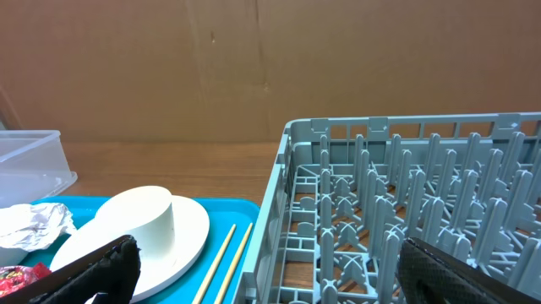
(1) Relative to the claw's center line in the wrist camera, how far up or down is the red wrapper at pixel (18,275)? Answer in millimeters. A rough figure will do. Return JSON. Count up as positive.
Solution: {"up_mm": -175}
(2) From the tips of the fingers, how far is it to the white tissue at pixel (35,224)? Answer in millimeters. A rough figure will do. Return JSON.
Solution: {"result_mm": 395}
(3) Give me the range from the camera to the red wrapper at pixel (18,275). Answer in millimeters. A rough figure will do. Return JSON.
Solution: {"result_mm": 296}
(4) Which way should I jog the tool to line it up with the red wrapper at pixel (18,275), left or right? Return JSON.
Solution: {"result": "left"}
